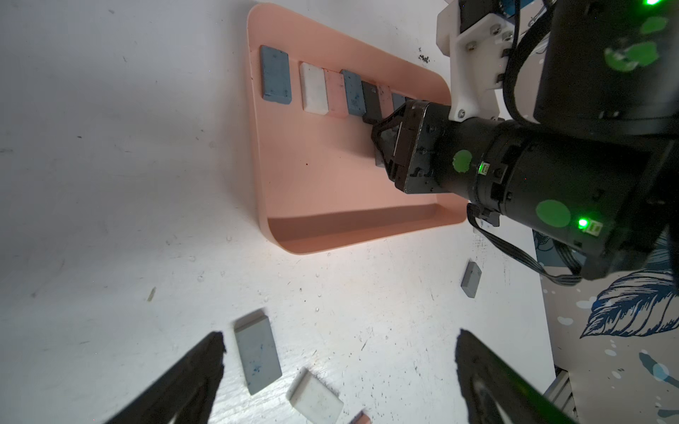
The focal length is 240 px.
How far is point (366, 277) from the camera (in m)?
0.256
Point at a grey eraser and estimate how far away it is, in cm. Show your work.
Location: (257, 354)
Edge pixels: (239, 355), (275, 347)
Size in pixels = √((275 − 239)² + (355 − 347)²) = 37 px
Real size ≈ 2.6 cm
Depth = focal length × real size / size in pixels = 240 × 2.6 / 37 = 16.9 cm
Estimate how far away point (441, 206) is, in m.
0.336
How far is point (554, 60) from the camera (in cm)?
10.0
